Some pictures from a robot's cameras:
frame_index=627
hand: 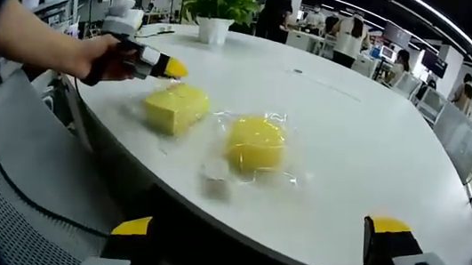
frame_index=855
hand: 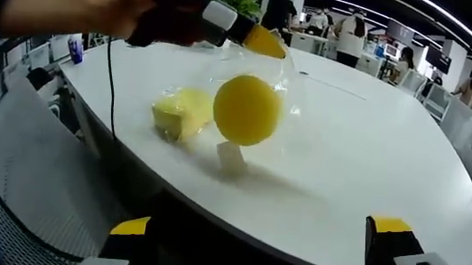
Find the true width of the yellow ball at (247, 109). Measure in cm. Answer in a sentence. It measures about 7.9 cm.
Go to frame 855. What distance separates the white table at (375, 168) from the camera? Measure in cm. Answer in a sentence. I'd say 27.9 cm.
